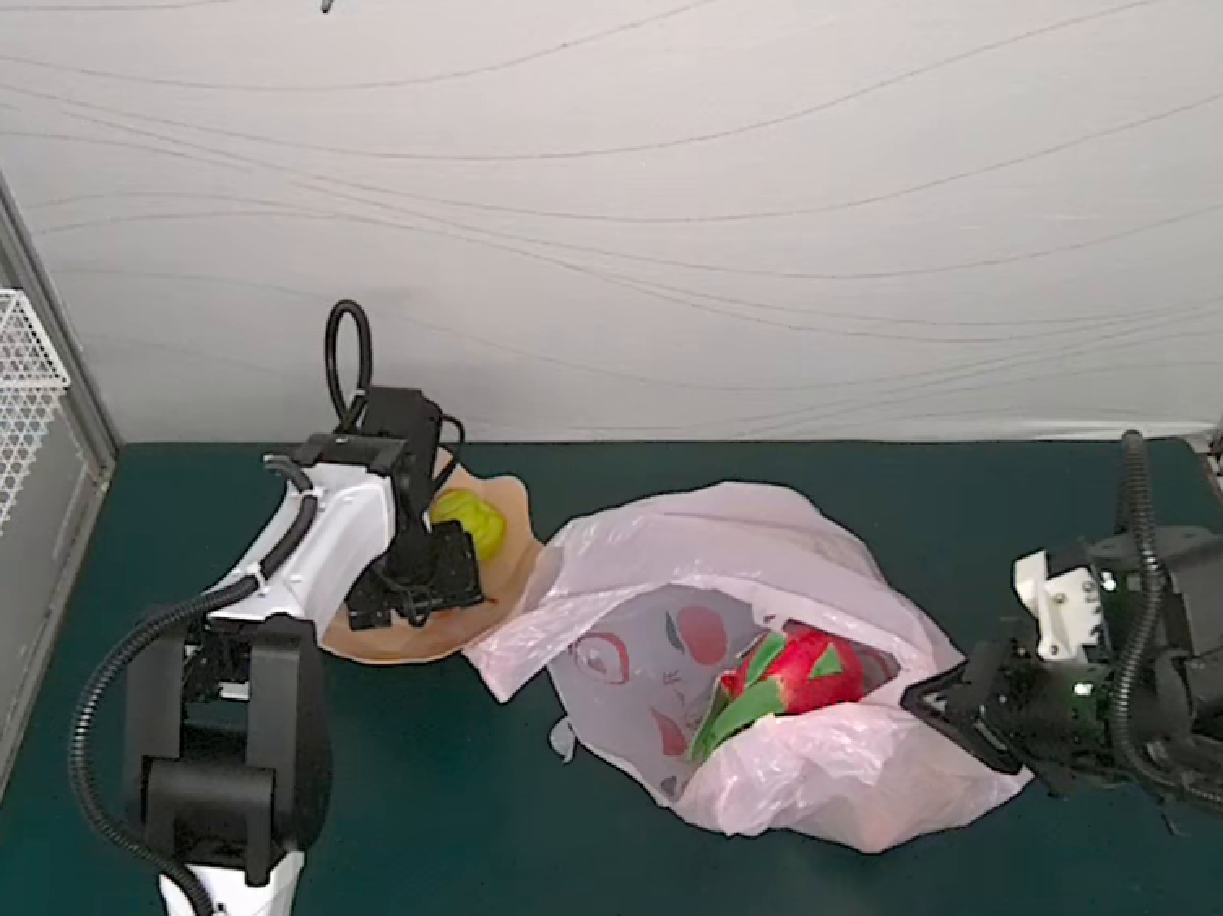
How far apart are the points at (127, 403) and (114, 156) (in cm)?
29.5
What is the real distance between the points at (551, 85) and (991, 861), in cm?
72.0
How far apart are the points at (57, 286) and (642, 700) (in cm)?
67.1
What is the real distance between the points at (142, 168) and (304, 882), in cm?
66.5
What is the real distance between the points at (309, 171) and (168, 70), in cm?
13.0
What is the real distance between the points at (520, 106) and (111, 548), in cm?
60.3
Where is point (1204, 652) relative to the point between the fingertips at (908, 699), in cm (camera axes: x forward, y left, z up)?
-19.5, -9.5, 4.6
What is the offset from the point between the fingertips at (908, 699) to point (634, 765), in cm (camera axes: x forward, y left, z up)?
14.6, 17.6, -6.9
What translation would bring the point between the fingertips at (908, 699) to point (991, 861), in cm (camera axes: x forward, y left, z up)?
19.6, -11.3, -15.5
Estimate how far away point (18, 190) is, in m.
1.038
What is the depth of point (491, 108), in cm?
97.9
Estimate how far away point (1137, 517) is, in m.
0.573
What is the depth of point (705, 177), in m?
1.020
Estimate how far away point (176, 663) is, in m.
0.606
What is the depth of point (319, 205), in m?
1.050
